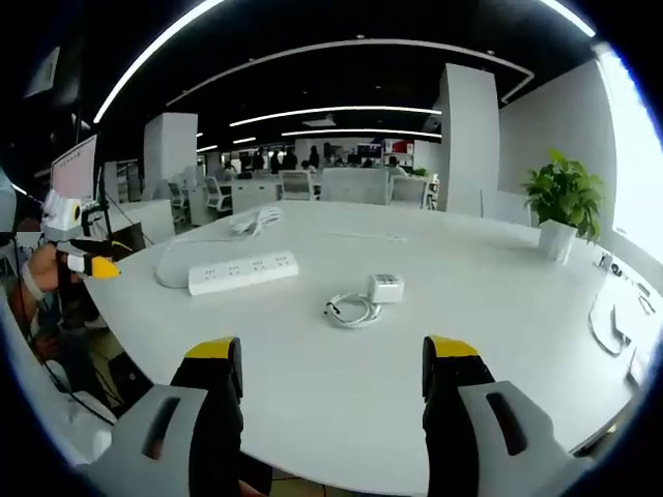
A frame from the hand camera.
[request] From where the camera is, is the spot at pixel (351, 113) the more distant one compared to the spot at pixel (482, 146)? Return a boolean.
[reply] True
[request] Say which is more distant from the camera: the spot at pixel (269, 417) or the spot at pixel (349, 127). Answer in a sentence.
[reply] Between the spot at pixel (349, 127) and the spot at pixel (269, 417), the one that lies farther from the camera is the spot at pixel (349, 127).
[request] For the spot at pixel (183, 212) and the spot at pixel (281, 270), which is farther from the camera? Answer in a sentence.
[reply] Of the spot at pixel (183, 212) and the spot at pixel (281, 270), the one sitting further away is the spot at pixel (183, 212).
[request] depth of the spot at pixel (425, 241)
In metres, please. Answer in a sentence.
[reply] The z-distance from the camera to the spot at pixel (425, 241) is 0.59 m.
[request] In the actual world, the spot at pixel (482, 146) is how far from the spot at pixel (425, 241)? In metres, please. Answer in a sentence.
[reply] The real-world distance between the spot at pixel (482, 146) and the spot at pixel (425, 241) is approximately 2.53 m.
